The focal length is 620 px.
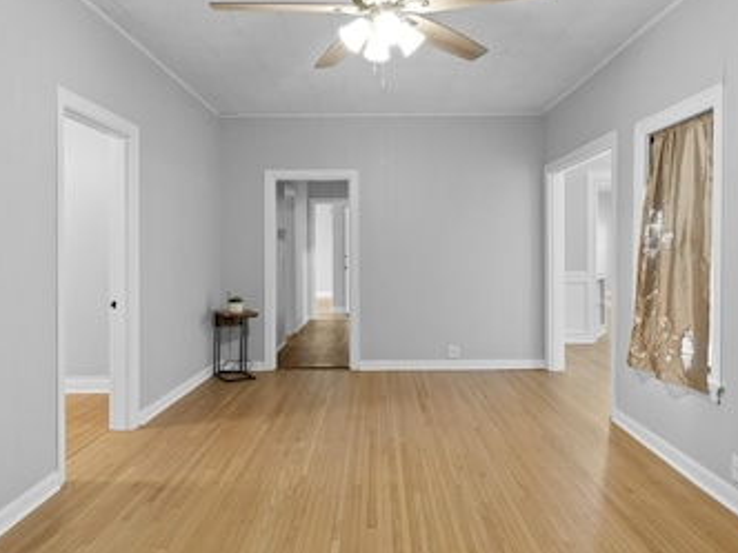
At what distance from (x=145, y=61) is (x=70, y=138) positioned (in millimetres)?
1472

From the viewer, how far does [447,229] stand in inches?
247

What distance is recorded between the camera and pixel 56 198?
3.15 m

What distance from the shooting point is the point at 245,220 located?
20.6 feet

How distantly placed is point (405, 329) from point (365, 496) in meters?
3.28

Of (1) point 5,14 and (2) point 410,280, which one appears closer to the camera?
(1) point 5,14

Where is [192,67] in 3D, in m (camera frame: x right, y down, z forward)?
(-1.34, -1.60, 4.65)

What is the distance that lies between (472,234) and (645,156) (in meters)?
2.55

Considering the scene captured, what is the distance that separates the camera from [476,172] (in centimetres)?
625

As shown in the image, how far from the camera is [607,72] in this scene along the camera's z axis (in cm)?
445

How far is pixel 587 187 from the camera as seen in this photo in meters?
8.53

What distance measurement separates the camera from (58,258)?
3206 mm

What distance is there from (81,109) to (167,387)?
90.6 inches

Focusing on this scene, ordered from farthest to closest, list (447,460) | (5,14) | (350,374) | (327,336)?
(327,336) > (350,374) > (447,460) > (5,14)

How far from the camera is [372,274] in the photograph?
6.28 metres

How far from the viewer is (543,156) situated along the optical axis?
6.20m

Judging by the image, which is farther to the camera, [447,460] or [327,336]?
[327,336]

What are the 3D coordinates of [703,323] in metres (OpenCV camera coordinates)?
(1.74, 0.24, 3.18)

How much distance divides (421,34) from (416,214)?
3.43 m

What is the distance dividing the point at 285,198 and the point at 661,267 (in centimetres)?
558

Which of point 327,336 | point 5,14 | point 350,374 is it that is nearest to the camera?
point 5,14

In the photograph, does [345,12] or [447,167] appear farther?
[447,167]

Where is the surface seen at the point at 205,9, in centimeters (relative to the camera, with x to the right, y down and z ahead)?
(-95, -156, 353)
